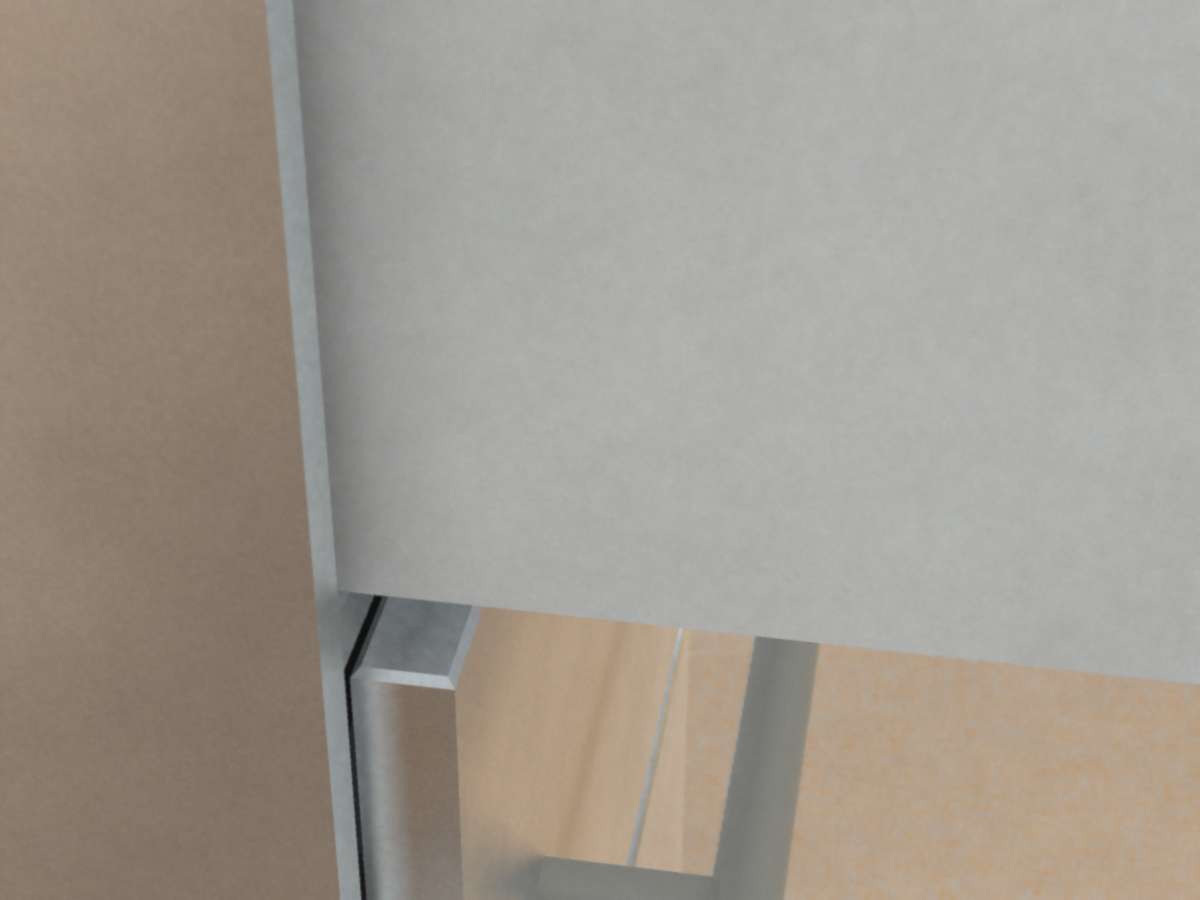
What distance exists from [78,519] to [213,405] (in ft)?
0.074

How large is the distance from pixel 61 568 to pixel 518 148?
6.7 cm

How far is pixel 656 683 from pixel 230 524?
0.822 feet

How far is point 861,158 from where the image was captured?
0.213m

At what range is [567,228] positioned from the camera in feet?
0.729

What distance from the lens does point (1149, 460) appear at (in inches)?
8.89

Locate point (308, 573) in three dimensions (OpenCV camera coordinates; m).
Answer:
(-0.030, 0.013, 0.234)

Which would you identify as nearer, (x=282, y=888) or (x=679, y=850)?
(x=282, y=888)

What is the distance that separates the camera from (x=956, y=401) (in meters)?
0.226

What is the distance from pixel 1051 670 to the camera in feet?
6.930

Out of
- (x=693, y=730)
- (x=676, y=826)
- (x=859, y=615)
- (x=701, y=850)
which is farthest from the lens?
(x=693, y=730)

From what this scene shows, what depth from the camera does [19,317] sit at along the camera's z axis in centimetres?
22.2

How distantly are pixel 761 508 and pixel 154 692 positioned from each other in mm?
69

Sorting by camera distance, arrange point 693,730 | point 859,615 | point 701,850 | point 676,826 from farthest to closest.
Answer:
1. point 693,730
2. point 701,850
3. point 676,826
4. point 859,615

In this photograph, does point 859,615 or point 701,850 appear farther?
point 701,850

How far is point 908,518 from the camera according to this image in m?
0.235

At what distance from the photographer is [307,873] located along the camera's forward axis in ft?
0.850

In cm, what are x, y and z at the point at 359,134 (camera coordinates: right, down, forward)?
(-2.3, -3.0, 22.0)

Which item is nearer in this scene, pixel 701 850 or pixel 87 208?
pixel 87 208

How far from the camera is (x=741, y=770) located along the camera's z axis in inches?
13.87

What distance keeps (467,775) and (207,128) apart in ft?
0.305

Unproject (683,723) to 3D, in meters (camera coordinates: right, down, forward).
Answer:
(0.020, 0.065, 0.547)

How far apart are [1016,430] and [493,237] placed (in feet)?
0.180
